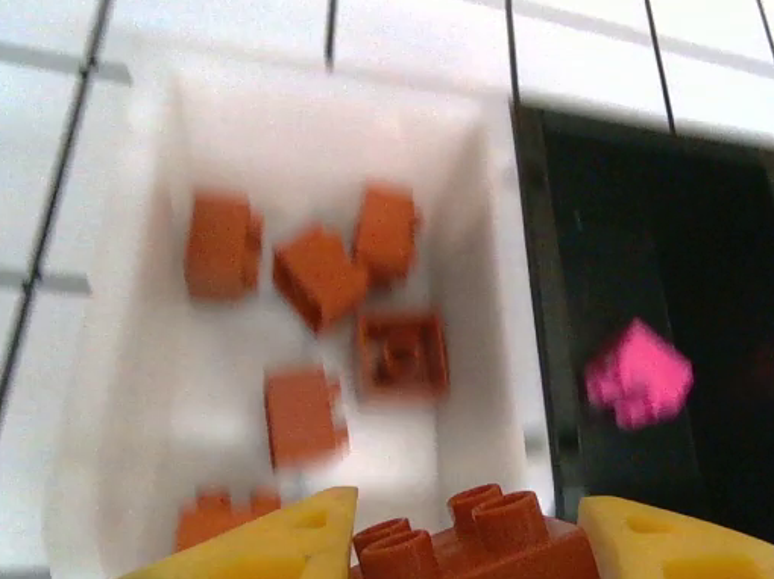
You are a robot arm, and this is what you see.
Imagine someone sliding the brown-orange plastic brick at (222,264) over to the black rectangular bin at (660,228). Right or left, in the image? right
Is the black rectangular bin at (660,228) down or up from the translucent white bin at (164,423) as it appears in the image? up
Would a finger opening of 1.1 centimetres be too small for the brown-orange plastic brick at (222,264)? yep
For a robot that picked up the translucent white bin at (164,423), which way would it carry it to reach the black rectangular bin at (660,228), left or right in the frame? right
On the screen, which way vertically is the brown-orange plastic brick at (222,264) from the translucent white bin at (164,423)? Up or down? up
